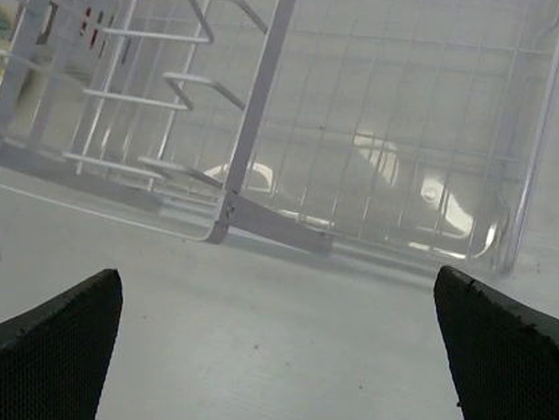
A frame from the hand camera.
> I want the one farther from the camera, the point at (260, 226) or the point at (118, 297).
The point at (260, 226).
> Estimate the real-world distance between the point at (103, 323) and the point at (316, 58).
~40.3 cm.
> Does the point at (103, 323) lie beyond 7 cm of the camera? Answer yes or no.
Yes.
